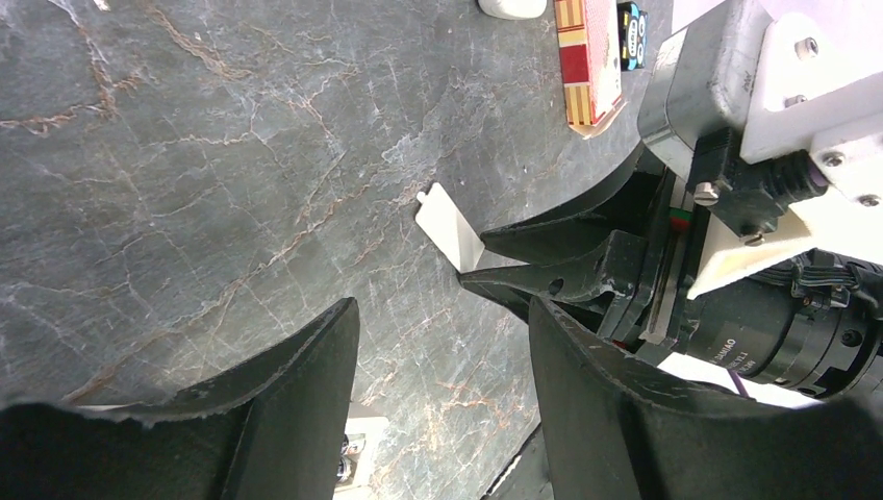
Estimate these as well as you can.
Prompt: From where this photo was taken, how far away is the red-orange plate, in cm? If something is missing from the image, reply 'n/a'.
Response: n/a

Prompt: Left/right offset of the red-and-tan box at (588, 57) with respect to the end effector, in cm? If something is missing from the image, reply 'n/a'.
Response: right: 10.0 cm

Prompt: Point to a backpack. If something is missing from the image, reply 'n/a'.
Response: n/a

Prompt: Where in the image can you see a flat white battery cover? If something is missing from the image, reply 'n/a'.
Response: (448, 221)

